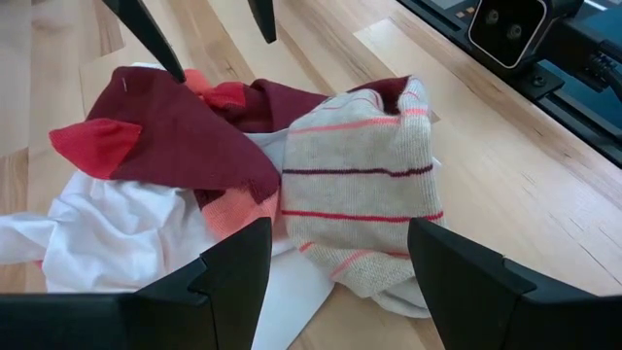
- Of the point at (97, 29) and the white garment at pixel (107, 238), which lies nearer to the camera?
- The white garment at pixel (107, 238) is nearer.
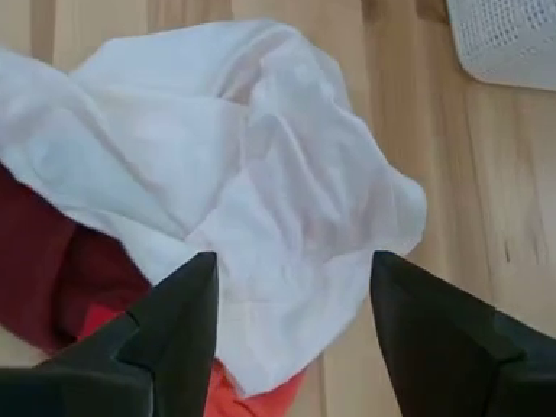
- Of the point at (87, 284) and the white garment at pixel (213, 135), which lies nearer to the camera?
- The point at (87, 284) is nearer.
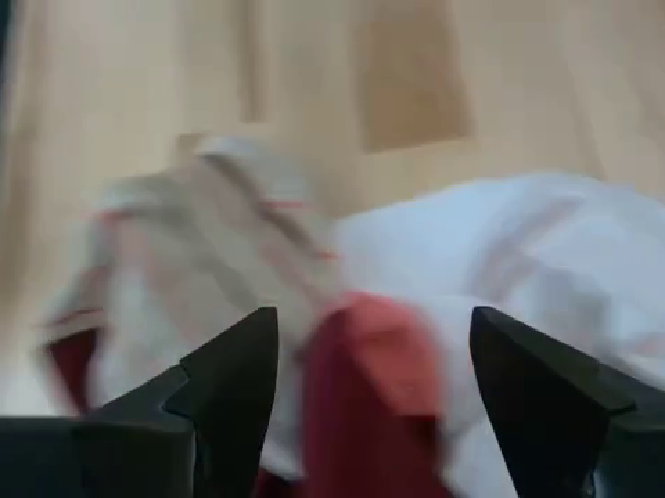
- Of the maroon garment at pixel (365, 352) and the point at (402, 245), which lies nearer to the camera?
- The maroon garment at pixel (365, 352) is nearer.
